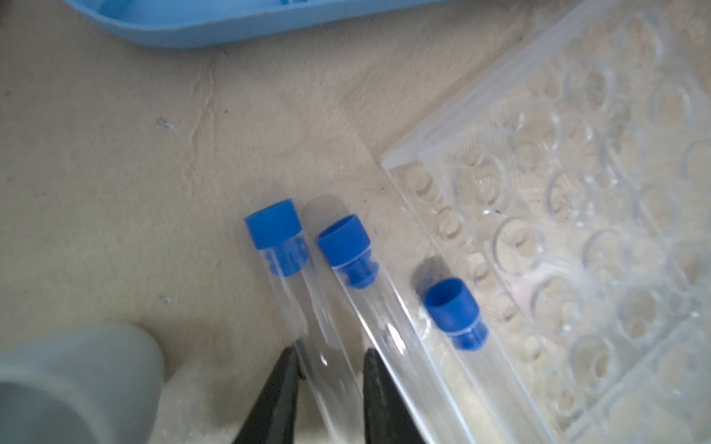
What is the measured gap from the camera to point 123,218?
8.3 cm

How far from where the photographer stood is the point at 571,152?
11.3 cm

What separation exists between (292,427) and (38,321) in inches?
3.37

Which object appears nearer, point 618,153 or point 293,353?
point 293,353

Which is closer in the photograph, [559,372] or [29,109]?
[29,109]

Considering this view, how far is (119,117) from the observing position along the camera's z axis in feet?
0.264

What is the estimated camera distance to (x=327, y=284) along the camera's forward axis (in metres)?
0.099

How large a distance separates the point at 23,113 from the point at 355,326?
0.124 meters

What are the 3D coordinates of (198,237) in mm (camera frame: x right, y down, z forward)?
(-52, 5, 89)

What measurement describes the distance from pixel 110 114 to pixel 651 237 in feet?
0.672

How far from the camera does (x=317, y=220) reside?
0.316 ft

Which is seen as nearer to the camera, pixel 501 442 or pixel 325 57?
pixel 325 57

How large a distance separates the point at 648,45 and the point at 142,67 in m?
0.189

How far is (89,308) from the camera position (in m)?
0.083

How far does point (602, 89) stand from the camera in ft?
0.376

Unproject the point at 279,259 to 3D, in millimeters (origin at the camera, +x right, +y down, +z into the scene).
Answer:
(-25, 11, 89)

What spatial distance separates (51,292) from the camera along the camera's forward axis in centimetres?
8.0

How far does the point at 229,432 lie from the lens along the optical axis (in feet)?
0.316

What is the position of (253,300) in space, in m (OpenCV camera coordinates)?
(-0.036, 0.025, 0.094)

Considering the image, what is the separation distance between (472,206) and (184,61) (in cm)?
11.0

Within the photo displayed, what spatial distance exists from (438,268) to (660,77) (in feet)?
0.383
